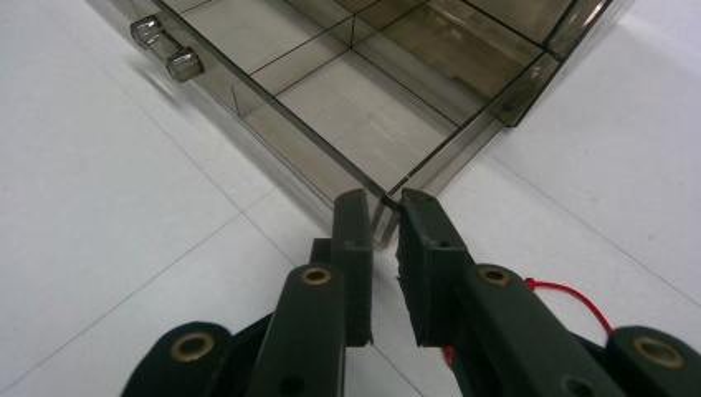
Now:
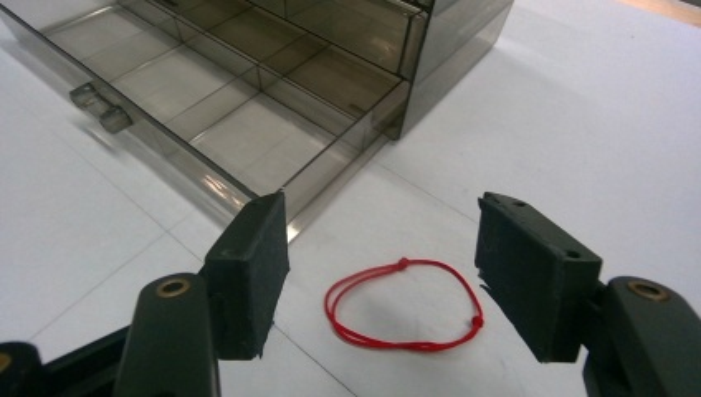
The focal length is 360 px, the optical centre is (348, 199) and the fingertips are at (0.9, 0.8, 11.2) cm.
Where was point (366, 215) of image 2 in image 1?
[479, 218]
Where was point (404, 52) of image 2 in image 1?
[564, 16]
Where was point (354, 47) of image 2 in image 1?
[487, 4]
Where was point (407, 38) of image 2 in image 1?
[575, 1]
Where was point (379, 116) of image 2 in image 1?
[505, 96]
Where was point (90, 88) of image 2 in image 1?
[155, 22]
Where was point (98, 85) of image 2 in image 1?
[165, 18]
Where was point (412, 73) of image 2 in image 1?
[569, 46]
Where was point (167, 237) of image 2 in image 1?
[243, 219]
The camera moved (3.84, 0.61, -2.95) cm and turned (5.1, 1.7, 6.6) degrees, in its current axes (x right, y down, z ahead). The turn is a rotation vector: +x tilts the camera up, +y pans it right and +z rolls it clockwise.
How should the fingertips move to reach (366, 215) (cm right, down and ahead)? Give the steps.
Match in image 1: (479, 218)
Lens distortion: small
Without the rotation = (479, 218) rotated by (-5.1, -1.7, -6.6) degrees = (471, 235)
Disparity in x = 471 - 366 = 105 px
Pixels from centre = 471 - 348 = 123 px
Depth = (focal length · move right - pixels from centre · move ahead) / disparity = (360 · 3.84 - 123 · (-2.95)) / 105 = (1382.4 - (-362.85)) / 105 = 1745.25 / 105 = 16.6 cm
Right of the camera = (x - centre x) · depth / focal length = (366 - 348) · 16.6 / 360 = 0.8 cm
Down from the camera = (y - centre y) · depth / focal length = (215 - 199) · 16.6 / 360 = 0.7 cm
From the fingertips = (right, down, depth) - fingertips = (0.8, 0.7, 16.6) - (0.9, 0.8, 11.2) = (-0.1, -0.1, 5.4) cm
Would the fingertips close on that exact spot? no
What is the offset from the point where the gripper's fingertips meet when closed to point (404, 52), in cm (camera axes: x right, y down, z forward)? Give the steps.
Match in image 1: (564, 16)
Lens distortion: small
Without the rotation = (564, 16) rotated by (-5.1, -1.7, -6.6) degrees = (522, 36)
Disparity in x = 522 - 404 = 118 px
Pixels from centre = 522 - 348 = 174 px
Depth = (focal length · move right - pixels from centre · move ahead) / disparity = (360 · 3.84 - 174 · (-2.95)) / 118 = (1382.4 - (-513.3)) / 118 = 1895.7 / 118 = 16.1 cm
Right of the camera = (x - centre x) · depth / focal length = (404 - 348) · 16.1 / 360 = 2.5 cm
Down from the camera = (y - centre y) · depth / focal length = (52 - 199) · 16.1 / 360 = -6.6 cm
From the fingertips = (right, down, depth) - fingertips = (2.5, -6.6, 16.1) - (0.9, 0.8, 11.2) = (1.6, -7.4, 4.9) cm
Would the fingertips close on that exact spot? no
